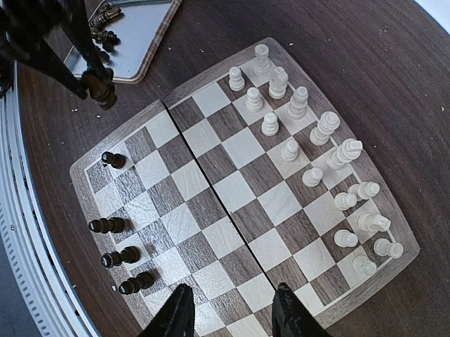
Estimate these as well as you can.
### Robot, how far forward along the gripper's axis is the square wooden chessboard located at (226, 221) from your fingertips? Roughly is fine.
11 centimetres

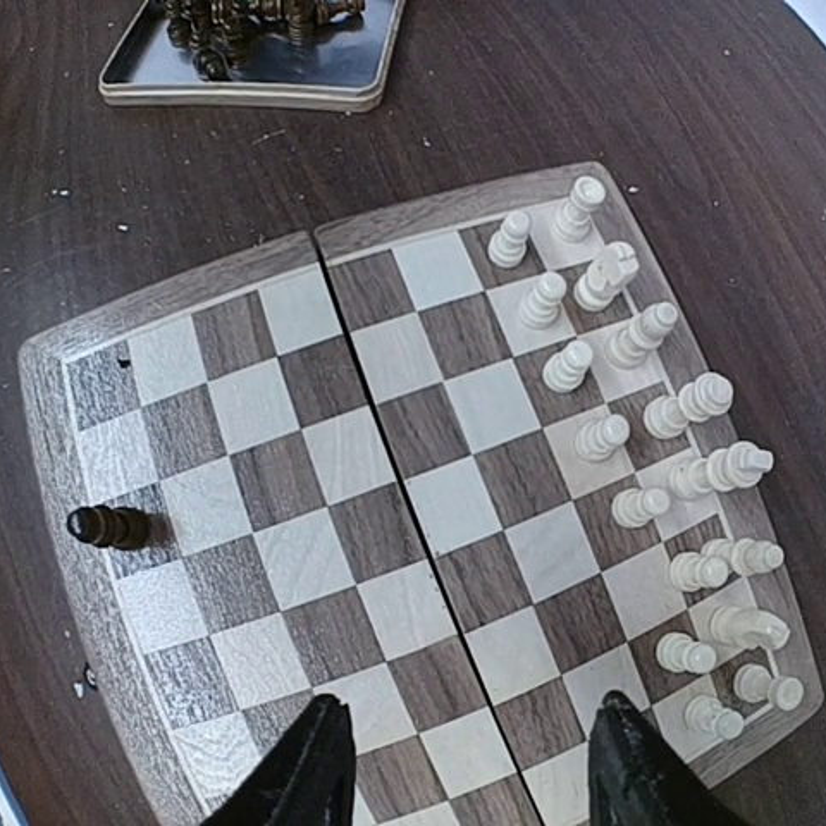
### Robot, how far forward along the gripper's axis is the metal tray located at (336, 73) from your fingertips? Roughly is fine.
27 centimetres

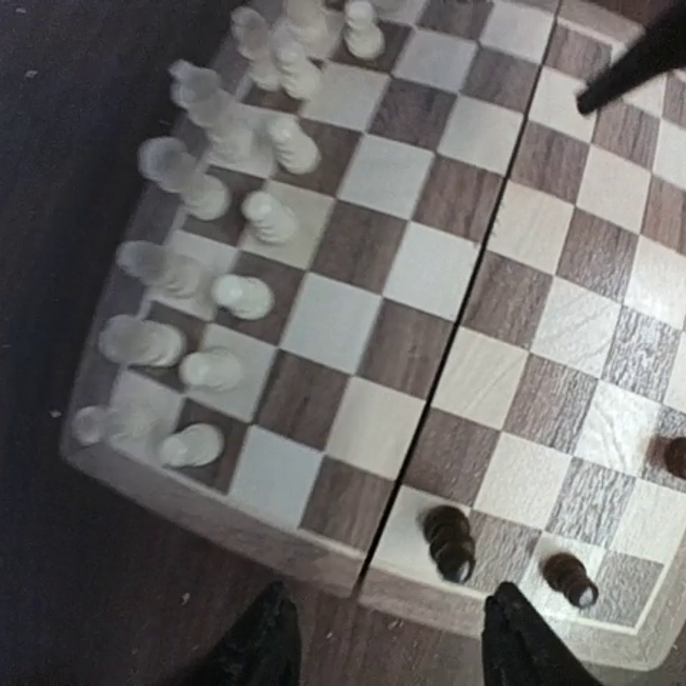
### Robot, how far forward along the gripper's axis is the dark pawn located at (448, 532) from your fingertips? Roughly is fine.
5 centimetres

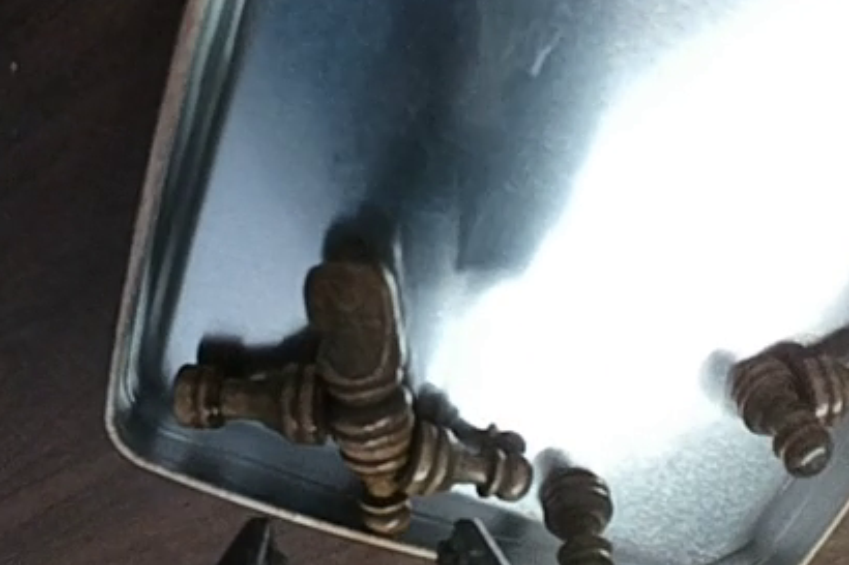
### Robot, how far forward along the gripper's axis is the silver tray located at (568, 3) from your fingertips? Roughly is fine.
6 centimetres

